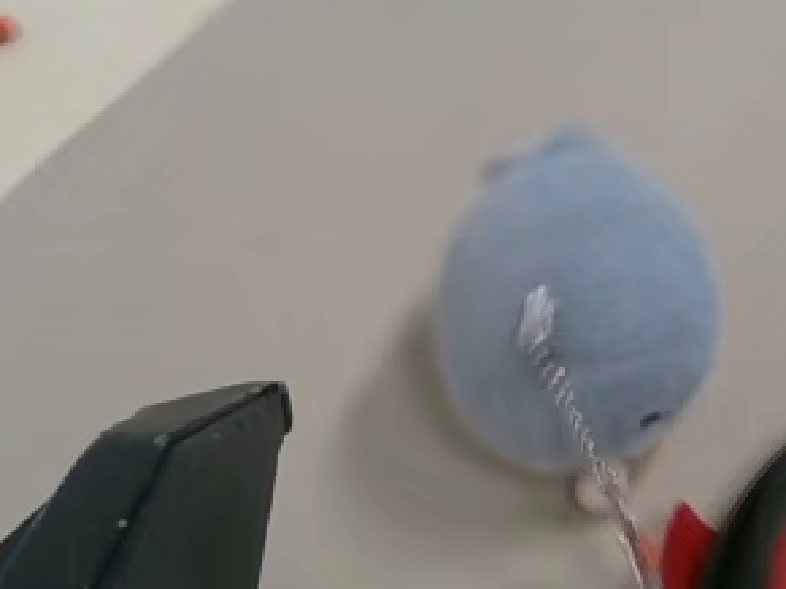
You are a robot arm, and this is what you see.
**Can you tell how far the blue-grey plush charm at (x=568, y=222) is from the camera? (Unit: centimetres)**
26.0 centimetres

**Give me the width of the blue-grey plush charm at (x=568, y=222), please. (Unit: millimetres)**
73 millimetres

